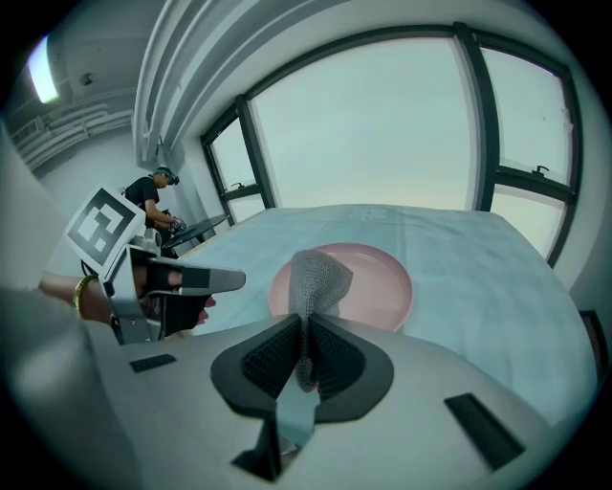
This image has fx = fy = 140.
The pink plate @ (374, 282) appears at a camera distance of 24.9 centimetres.
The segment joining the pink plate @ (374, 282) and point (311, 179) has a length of 102.5 centimetres.
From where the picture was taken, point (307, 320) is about 9.7 centimetres away.
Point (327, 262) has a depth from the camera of 11.8 centimetres.
